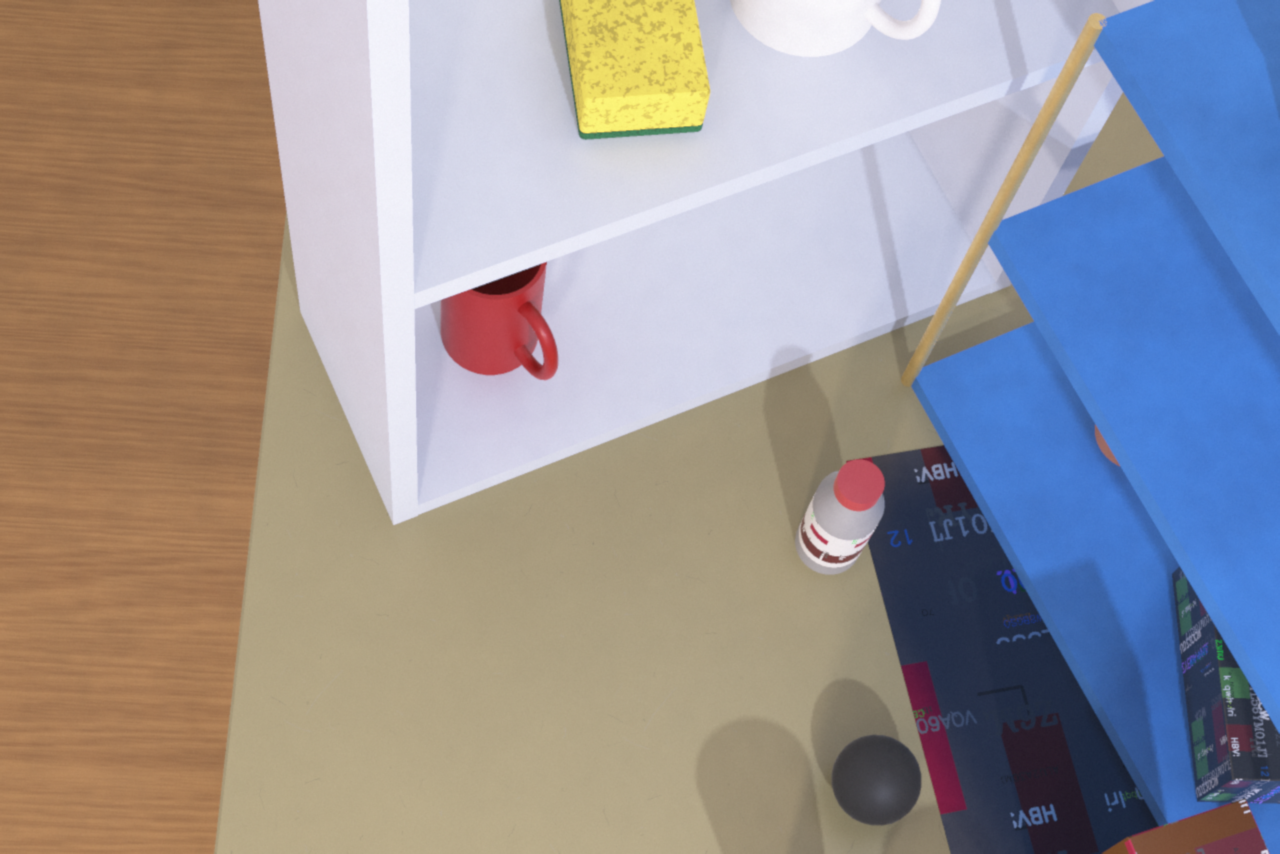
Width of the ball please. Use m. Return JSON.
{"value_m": 0.06}
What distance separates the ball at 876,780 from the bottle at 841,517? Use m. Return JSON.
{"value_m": 0.16}
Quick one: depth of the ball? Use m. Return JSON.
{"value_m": 1.22}
